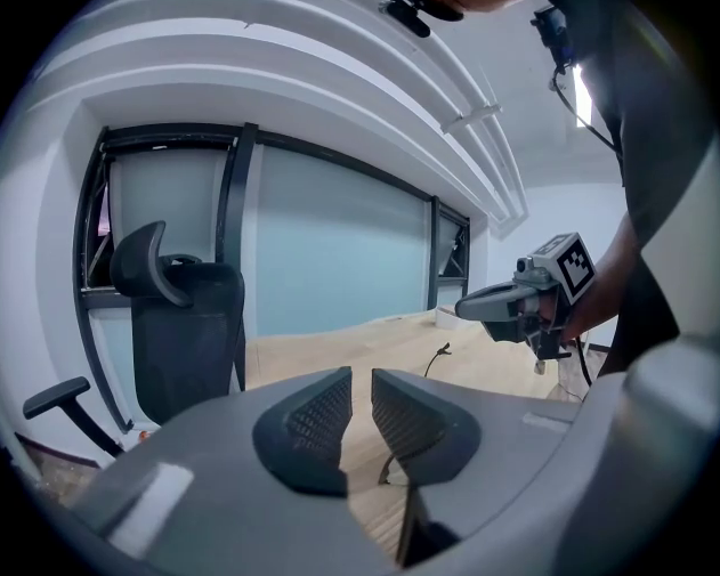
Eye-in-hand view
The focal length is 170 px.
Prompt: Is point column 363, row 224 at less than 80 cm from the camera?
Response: no

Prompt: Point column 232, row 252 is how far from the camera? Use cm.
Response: ~70.8 cm

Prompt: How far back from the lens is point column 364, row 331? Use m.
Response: ~0.762 m

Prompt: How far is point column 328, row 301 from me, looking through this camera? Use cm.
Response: ~118.6 cm

